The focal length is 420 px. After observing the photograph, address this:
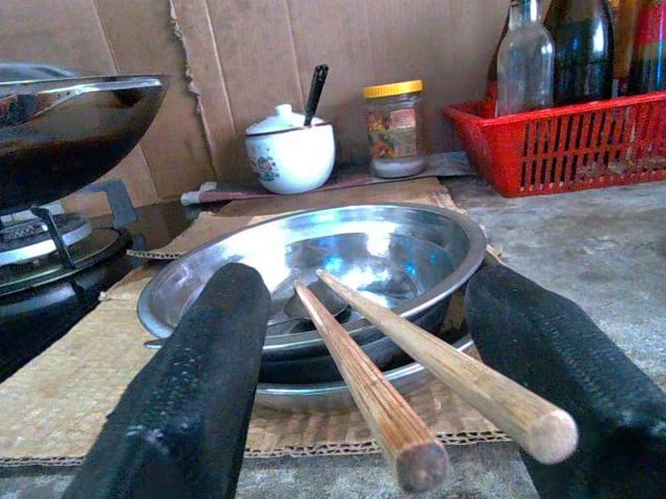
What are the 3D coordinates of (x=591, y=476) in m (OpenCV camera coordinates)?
(0.038, 0.033, 0.062)

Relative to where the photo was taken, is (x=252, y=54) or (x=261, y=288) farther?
(x=252, y=54)

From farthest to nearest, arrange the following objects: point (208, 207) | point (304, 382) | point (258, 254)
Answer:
point (208, 207)
point (258, 254)
point (304, 382)

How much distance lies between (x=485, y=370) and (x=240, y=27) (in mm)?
620

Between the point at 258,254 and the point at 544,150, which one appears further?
the point at 544,150

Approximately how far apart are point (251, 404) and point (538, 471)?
55 mm

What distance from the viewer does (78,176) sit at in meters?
0.366

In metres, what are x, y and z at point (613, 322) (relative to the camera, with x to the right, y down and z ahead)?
(0.134, 0.036, 0.198)

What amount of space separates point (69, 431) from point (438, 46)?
1.864 feet

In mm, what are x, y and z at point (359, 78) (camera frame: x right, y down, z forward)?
(41, -233, 582)

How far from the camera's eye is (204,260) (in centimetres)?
23.2

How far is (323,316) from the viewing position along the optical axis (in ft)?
0.396

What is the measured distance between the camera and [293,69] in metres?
0.588

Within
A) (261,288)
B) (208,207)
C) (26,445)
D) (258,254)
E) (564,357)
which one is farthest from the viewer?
(208,207)

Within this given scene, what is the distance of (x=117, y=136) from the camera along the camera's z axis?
35.0 centimetres

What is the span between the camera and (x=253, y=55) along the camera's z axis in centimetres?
58.7

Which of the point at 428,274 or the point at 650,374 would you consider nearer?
the point at 650,374

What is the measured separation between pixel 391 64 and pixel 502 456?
0.536 meters

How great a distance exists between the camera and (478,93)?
56.8cm

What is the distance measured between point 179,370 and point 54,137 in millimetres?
321

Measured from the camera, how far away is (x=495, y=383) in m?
0.060

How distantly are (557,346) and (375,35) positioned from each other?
57.7cm

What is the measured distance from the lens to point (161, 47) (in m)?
0.599
